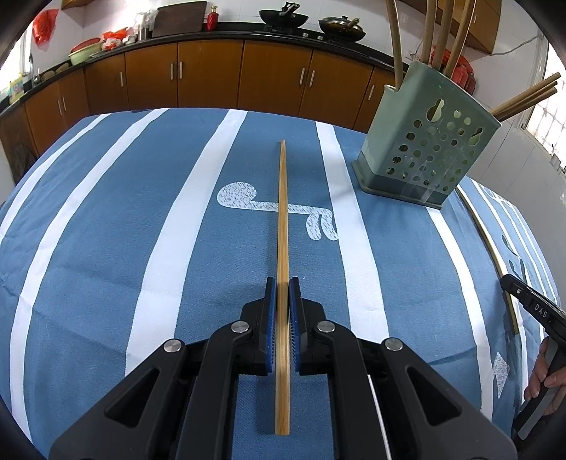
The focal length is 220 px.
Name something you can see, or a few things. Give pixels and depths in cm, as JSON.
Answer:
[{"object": "cabinets", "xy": [209, 76], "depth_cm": 97.2}, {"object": "chopstick", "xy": [282, 219], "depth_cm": 16.1}, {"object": "blue striped tablecloth", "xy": [106, 230], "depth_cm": 12.9}, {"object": "green perforated holder", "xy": [423, 149], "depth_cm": 16.8}]

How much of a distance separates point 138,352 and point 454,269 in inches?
10.55

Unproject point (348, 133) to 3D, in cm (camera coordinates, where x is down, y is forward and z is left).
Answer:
(-14.9, 30.4, -10.2)

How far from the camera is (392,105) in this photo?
15.7cm

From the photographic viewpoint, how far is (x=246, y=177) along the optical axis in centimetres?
19.3

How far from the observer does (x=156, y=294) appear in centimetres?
11.2

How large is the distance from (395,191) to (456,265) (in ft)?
0.348

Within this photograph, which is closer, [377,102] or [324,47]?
[324,47]

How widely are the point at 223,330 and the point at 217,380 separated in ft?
0.082

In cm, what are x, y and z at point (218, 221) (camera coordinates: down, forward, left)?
(-0.6, 15.6, 4.7)

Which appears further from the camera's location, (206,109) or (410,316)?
(206,109)

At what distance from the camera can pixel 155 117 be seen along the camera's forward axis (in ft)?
0.827

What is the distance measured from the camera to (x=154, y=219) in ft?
0.477

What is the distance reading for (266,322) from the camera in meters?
0.082

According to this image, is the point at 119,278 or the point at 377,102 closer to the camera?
the point at 119,278

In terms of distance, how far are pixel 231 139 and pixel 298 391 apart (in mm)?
245

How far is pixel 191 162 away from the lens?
0.643 feet

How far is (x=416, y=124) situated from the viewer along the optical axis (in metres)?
0.148
